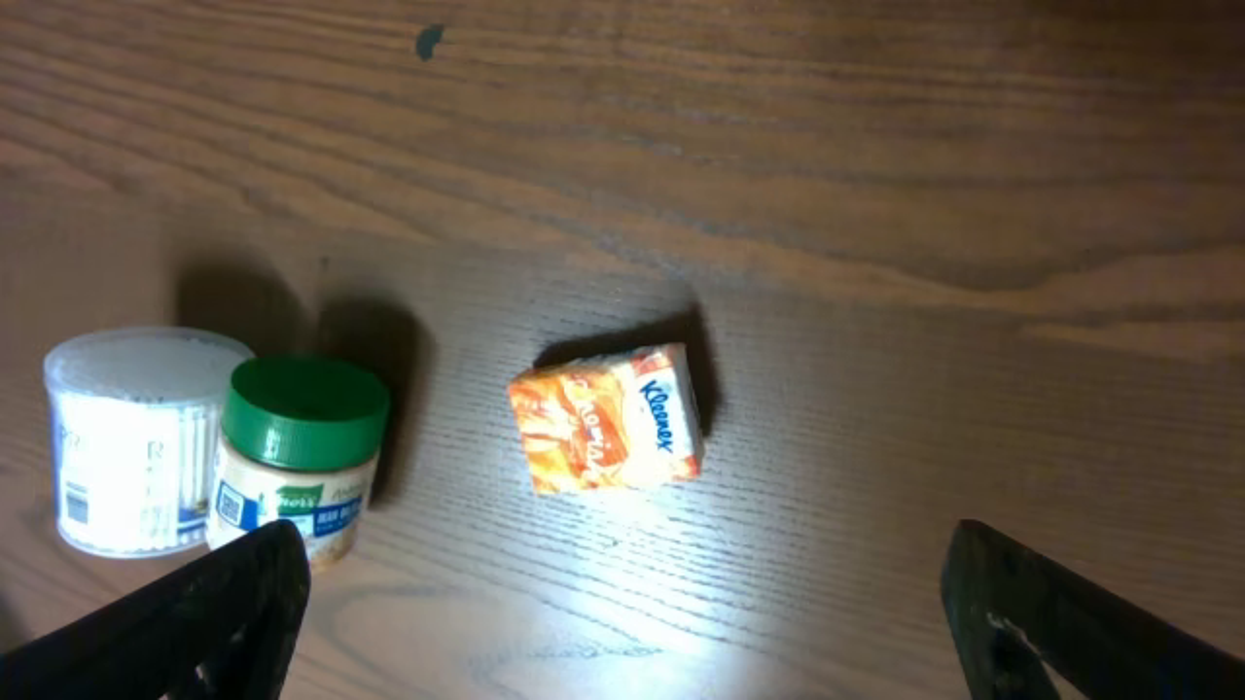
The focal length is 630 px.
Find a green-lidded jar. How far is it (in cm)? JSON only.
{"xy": [304, 417], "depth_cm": 25.3}
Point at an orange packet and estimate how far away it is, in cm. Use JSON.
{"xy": [607, 419], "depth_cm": 25.0}
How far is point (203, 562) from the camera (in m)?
0.079
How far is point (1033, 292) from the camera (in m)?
0.231
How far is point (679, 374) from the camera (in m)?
0.244
